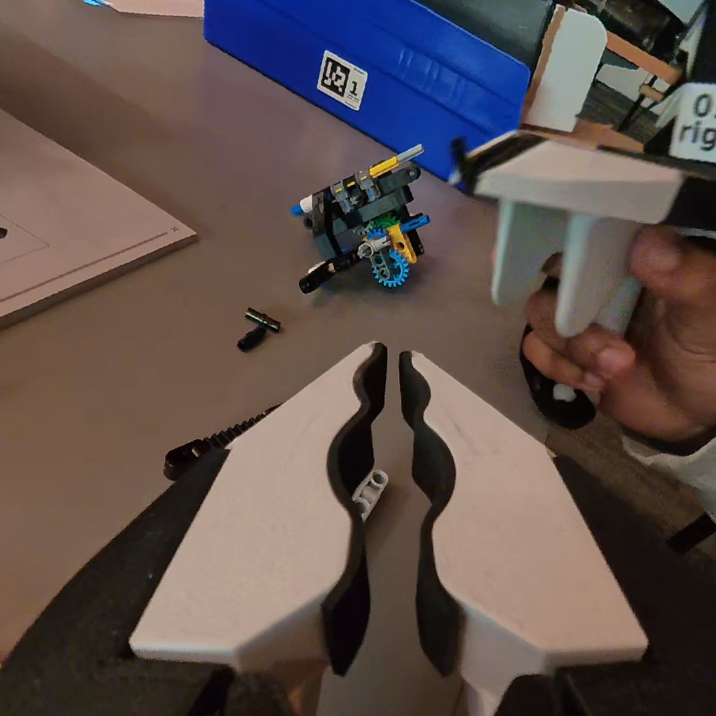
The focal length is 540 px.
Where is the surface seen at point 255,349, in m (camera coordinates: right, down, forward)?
(-0.044, -0.002, 0.242)

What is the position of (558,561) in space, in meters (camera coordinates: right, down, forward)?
(0.028, 0.029, 0.071)

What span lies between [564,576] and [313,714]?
0.103m

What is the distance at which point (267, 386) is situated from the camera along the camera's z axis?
0.749ft

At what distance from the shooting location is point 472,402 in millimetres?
108

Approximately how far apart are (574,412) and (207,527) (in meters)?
0.215

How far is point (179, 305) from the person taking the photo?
0.248m

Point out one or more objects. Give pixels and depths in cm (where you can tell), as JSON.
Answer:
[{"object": "black toothed bar", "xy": [213, 445]}, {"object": "light grey beam", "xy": [368, 494]}, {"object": "part-built model", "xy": [365, 220], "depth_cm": 29.9}]

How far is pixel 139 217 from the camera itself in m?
0.279

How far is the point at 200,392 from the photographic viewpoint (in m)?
0.214

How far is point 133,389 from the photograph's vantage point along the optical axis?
8.09 inches

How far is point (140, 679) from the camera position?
2.37 inches

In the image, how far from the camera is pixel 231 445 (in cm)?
9.9
